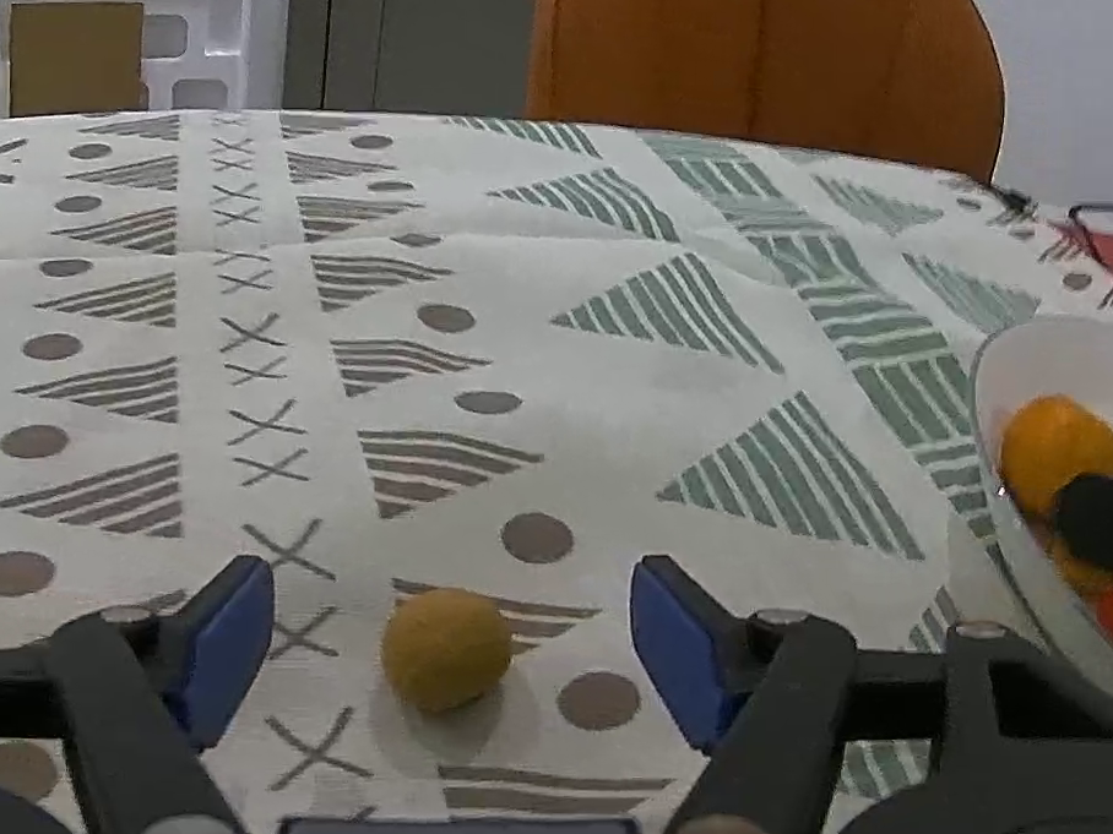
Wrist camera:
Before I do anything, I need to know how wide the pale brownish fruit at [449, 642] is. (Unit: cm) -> A grasp on the pale brownish fruit at [449, 642] requires a jaw opening of about 2.7 cm.
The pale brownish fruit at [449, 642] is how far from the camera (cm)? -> The range from the camera to the pale brownish fruit at [449, 642] is 17.6 cm.
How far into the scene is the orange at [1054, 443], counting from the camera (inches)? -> The orange at [1054, 443] has a depth from the camera of 9.0 in.
